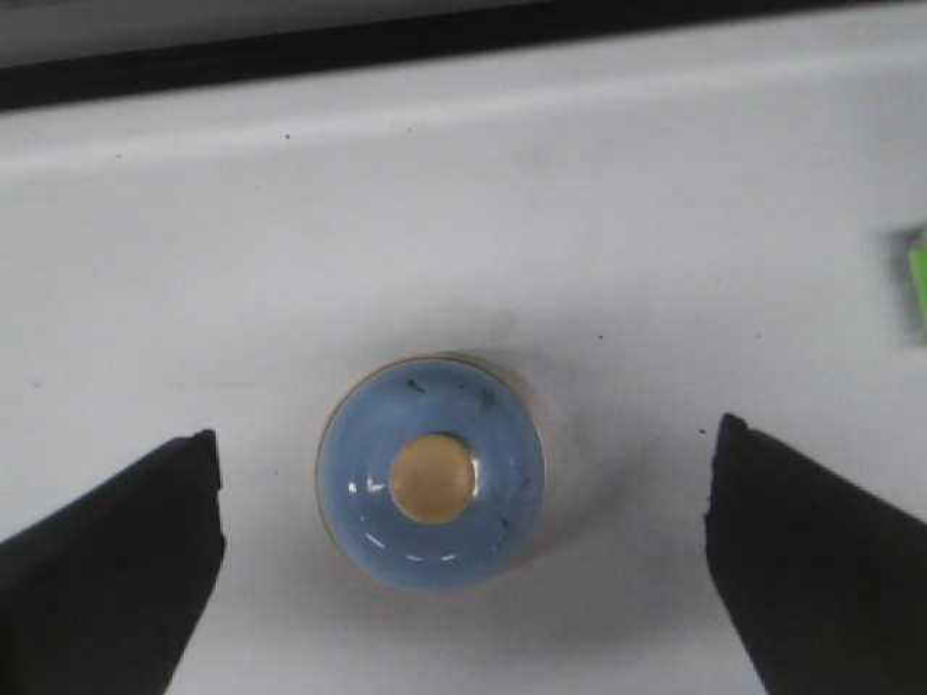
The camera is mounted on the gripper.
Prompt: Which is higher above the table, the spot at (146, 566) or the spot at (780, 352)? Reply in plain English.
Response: The spot at (146, 566) is higher.

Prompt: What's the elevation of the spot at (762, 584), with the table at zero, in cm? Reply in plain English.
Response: It's 12.4 cm up.

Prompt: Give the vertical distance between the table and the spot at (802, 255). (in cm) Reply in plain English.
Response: It's 0.0 cm up.

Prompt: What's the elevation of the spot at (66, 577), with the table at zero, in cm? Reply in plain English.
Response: Its height is 13.9 cm.

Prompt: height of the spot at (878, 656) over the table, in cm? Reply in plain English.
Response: It's 14.2 cm up.

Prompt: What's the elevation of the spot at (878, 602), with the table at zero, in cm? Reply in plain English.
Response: It's 14.2 cm up.

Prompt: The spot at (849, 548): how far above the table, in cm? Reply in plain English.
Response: Its height is 13.8 cm.

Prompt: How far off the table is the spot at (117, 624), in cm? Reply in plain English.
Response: Its height is 13.2 cm.

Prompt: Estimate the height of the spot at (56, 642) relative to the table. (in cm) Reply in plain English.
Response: It's 14.1 cm up.

